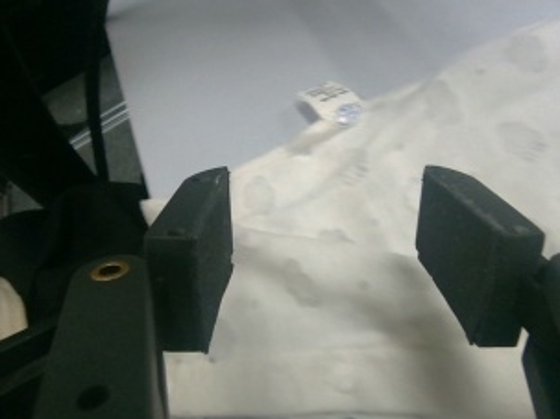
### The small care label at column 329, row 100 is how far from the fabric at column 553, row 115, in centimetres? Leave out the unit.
9.3

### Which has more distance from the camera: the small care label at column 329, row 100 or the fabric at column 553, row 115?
small care label

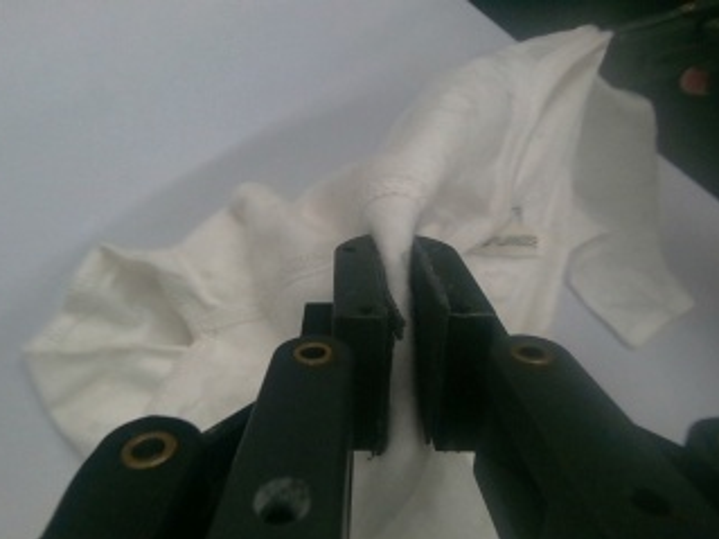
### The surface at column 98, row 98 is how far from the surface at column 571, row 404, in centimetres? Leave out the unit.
23.0

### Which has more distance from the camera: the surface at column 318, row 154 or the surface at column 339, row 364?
surface at column 318, row 154

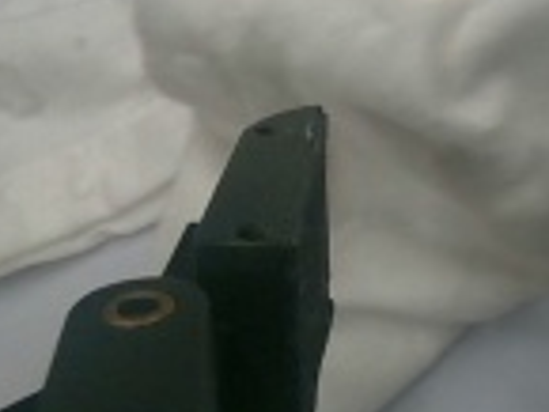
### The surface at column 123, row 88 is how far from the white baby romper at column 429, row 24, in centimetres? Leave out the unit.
9.0

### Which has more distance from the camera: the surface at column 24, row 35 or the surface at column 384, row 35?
surface at column 24, row 35

